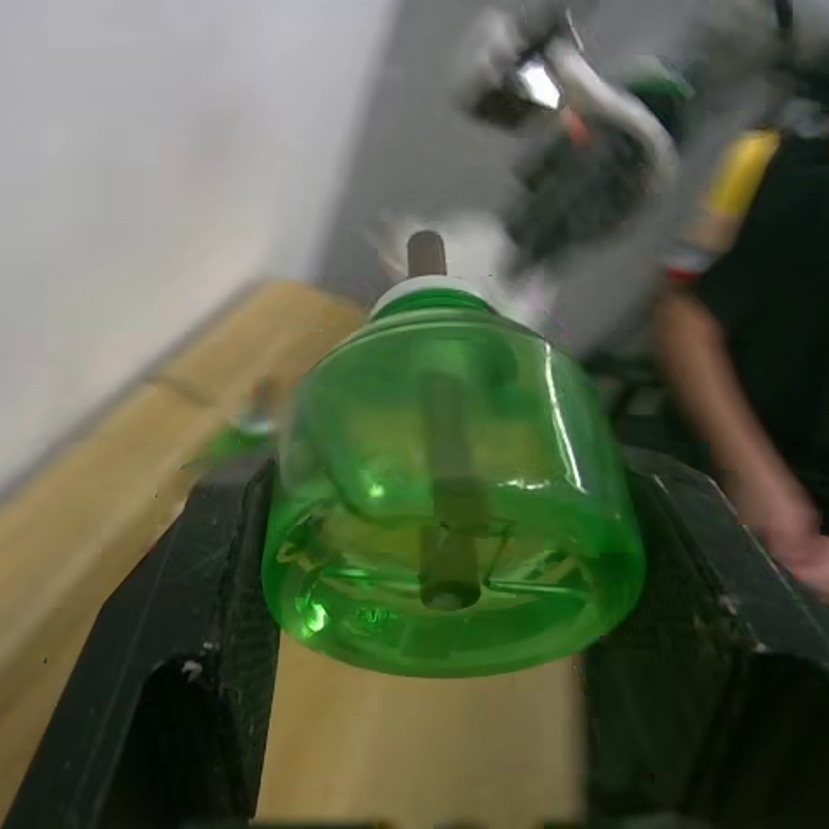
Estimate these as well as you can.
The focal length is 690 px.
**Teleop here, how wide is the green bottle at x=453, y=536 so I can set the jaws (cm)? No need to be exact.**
roughly 4 cm

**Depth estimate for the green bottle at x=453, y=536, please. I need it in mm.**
70 mm.

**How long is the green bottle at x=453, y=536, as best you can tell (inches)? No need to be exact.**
I'd say 2 in.

